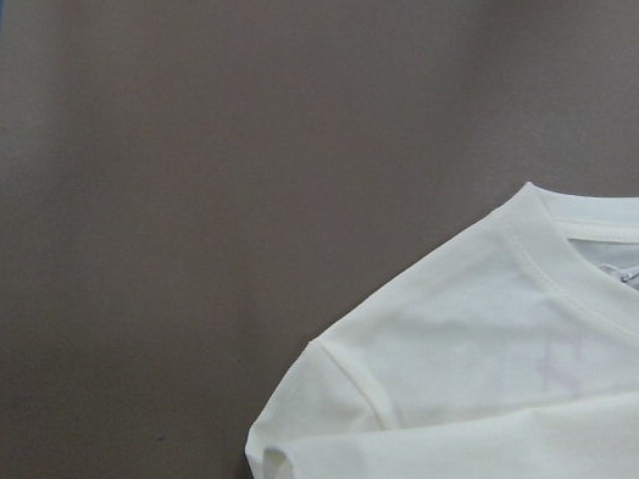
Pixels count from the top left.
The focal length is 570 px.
Give the depth of point (x=254, y=372) relative to the camera. Report lengths in m.

around 0.258 metres

point (x=159, y=455) vs point (x=160, y=128), which is further away

point (x=160, y=128)

Range to point (x=546, y=352) in m?

around 0.254 metres

Compute the depth of point (x=259, y=347) in camera coordinates. Report lengths in m.

around 0.262 metres

